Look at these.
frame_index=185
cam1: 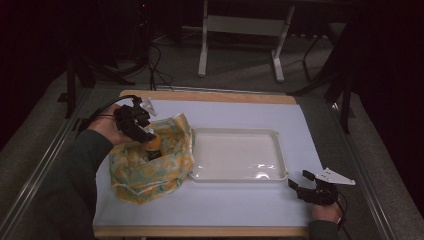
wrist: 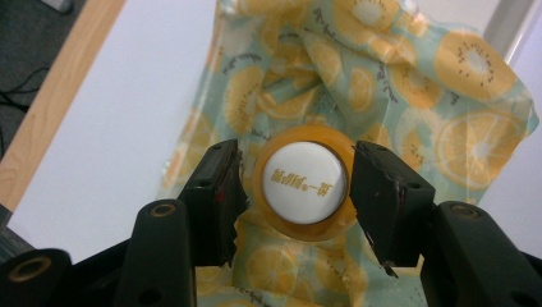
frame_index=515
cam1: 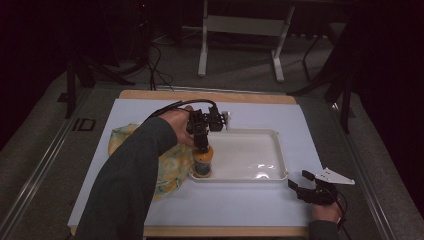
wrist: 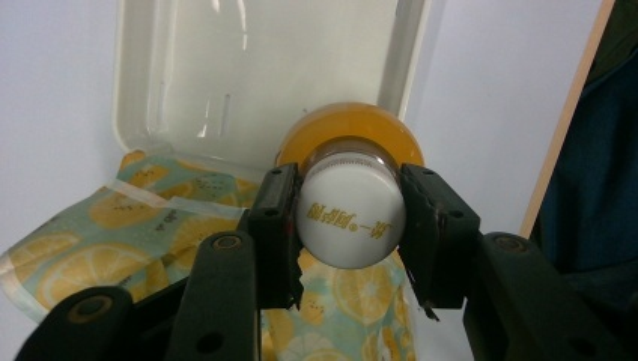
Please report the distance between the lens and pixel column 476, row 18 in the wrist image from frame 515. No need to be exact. ~242 millimeters
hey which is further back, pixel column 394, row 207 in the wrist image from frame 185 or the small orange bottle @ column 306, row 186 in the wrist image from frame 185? the small orange bottle @ column 306, row 186 in the wrist image from frame 185
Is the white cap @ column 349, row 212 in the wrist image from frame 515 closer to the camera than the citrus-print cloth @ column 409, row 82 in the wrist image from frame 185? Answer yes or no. yes
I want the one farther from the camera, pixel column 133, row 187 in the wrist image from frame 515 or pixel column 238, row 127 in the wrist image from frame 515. pixel column 238, row 127 in the wrist image from frame 515
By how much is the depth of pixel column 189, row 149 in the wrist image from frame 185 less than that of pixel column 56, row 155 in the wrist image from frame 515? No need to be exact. 114 millimeters
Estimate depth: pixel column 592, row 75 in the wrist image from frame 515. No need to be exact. ~307 millimeters
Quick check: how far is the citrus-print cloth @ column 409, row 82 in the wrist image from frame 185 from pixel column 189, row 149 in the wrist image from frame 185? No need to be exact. ~153 millimeters
